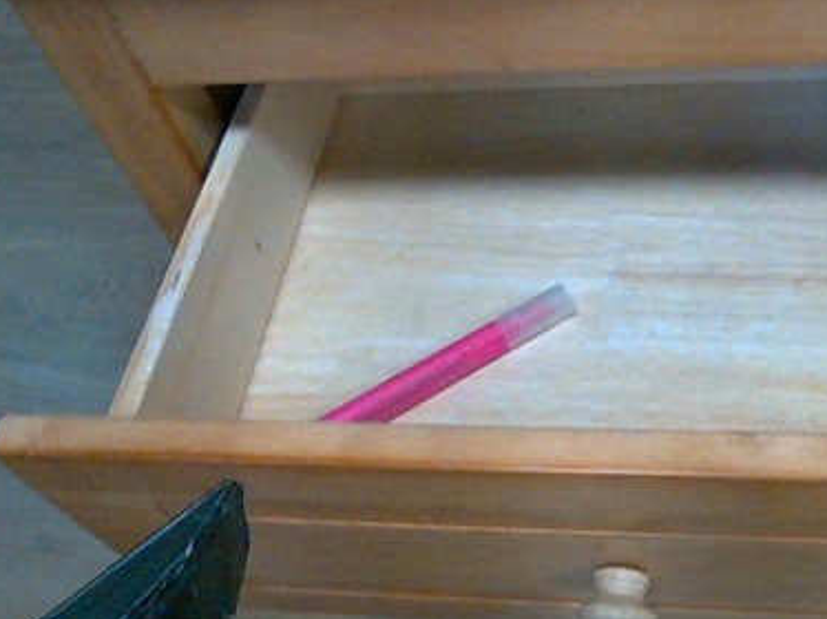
(1) Checking alignment with the pink marker at 449,361: does the arm go left or right?
Solution: Easy: left.
(2) Checking alignment with the open top drawer at 609,469: does the arm go left or right?
Solution: Easy: right.
(3) How far forward is the open top drawer at 609,469, measured from the fingertips along where the gripper points? Report lengths in inches. A rough figure will do.
Solution: Close to 4 inches.
(4) How far should I advance the hand so its fingertips are level with the pink marker at 449,361? Report lengths in inches. A rough figure will do.
Solution: 9 inches along the approach axis.
